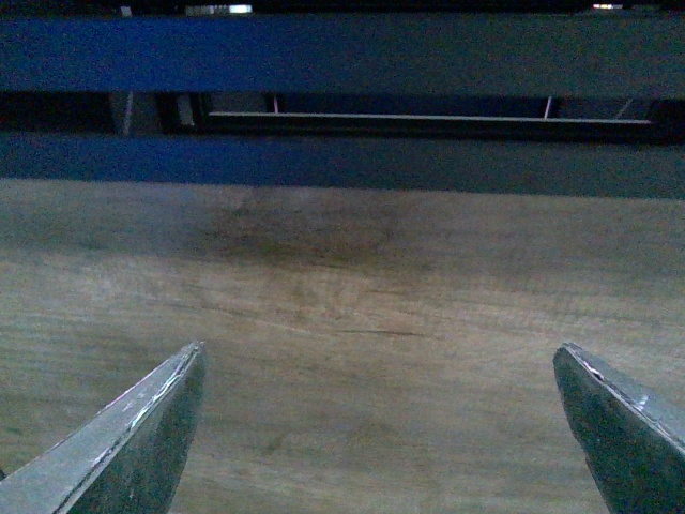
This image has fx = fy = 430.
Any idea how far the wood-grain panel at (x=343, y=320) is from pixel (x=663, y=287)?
17.8 centimetres.
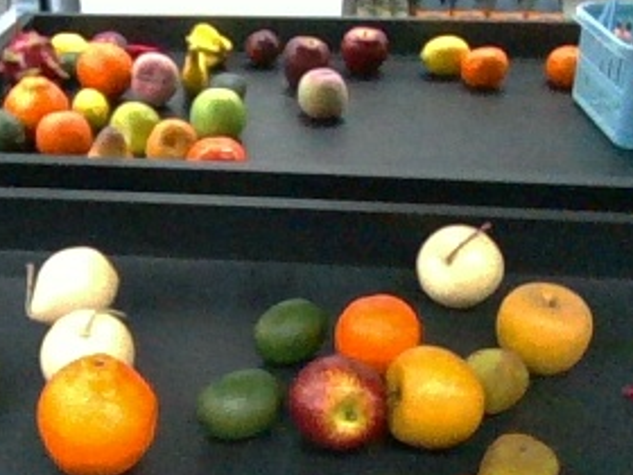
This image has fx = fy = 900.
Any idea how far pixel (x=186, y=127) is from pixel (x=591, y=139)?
75.5 centimetres.
